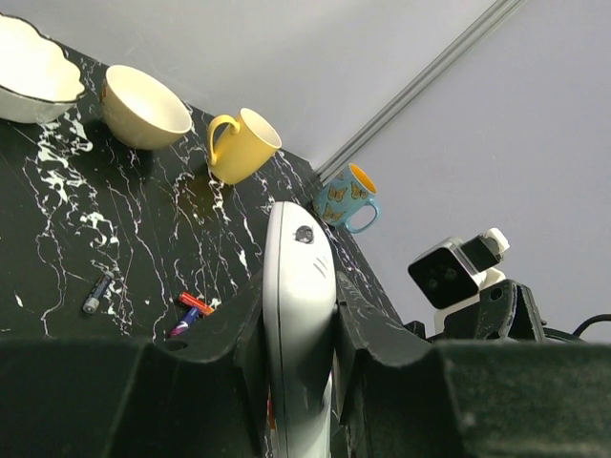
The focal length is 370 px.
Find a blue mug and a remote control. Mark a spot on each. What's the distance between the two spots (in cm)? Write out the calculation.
Blue mug: pixel (346, 200), depth ≈ 75.4 cm
Remote control: pixel (296, 258), depth ≈ 9.5 cm
Offset in the image plane ≈ 10.8 cm
Depth offset = 75.4 − 9.5 = 65.9 cm
Total distance = √(offset in the image plane² + depth offset²) = √(10.8² + 65.9²) = 66.8 cm
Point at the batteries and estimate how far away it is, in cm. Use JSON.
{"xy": [190, 303], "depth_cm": 38.3}
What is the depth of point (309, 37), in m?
0.676
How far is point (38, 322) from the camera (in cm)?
27.6
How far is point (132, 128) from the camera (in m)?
0.442
